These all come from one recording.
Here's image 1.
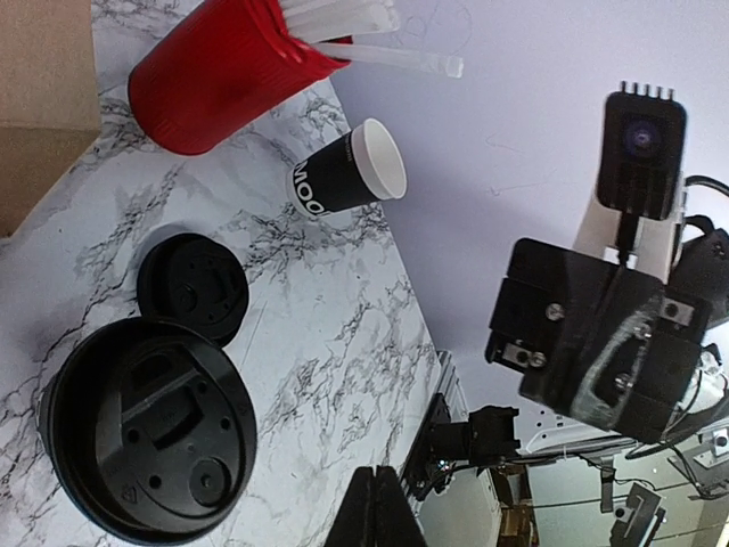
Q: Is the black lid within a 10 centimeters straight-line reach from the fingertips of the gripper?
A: No
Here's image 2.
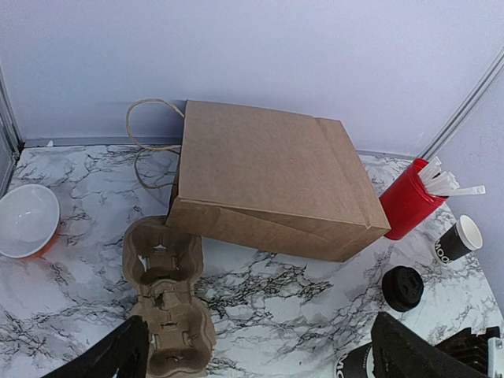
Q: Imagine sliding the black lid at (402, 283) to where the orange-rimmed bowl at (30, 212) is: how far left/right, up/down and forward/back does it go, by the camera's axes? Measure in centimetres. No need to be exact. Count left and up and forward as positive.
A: [61, 13, -12]
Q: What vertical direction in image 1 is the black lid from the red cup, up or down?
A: down
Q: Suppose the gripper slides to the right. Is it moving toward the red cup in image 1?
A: No
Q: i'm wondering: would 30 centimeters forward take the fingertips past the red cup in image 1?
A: Yes
